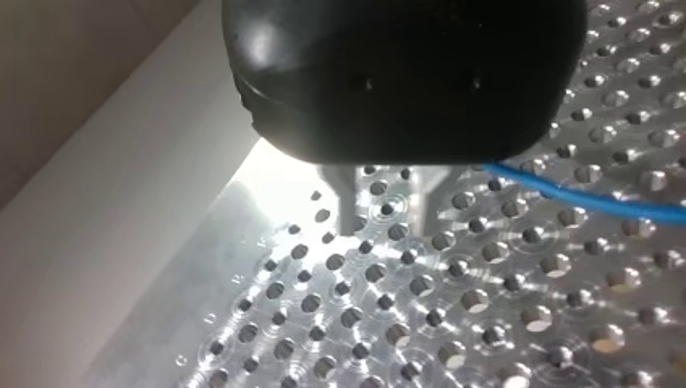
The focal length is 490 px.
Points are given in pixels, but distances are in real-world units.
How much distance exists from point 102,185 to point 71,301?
1.683 ft

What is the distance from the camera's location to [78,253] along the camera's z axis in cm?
158.2

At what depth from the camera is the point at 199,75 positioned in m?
2.048

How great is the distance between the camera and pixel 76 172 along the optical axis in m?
1.950

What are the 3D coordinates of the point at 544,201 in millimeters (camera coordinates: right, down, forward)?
(71, -3, 179)

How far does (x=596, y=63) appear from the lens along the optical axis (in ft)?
0.692

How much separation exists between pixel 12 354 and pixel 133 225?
1.606ft

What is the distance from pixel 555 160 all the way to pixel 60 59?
7.927ft

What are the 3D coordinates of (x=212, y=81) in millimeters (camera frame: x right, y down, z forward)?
(-541, -509, 1963)

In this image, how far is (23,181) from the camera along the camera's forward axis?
6.800 ft

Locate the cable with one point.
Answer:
[583, 201]

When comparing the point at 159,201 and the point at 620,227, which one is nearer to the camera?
the point at 620,227

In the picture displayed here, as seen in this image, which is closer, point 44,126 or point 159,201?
point 159,201

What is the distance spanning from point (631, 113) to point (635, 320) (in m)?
0.086

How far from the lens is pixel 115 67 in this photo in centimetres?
232.2

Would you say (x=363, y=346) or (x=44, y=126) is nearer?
(x=363, y=346)

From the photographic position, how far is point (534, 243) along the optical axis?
17.0 cm

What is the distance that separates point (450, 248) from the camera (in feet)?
0.600
